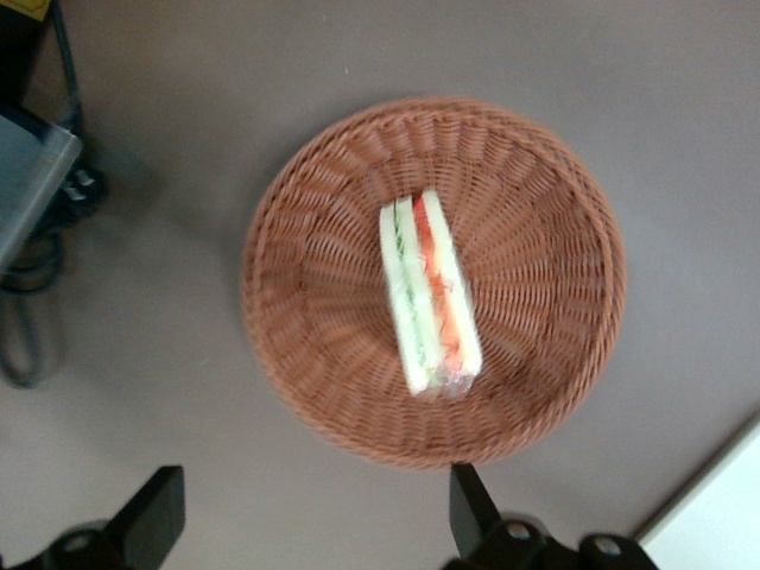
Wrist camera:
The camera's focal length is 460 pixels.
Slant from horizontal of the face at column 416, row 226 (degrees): 44 degrees
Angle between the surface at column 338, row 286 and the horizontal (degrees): 7 degrees
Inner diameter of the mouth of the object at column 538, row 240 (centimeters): 27.3cm
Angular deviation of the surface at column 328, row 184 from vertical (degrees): 43 degrees
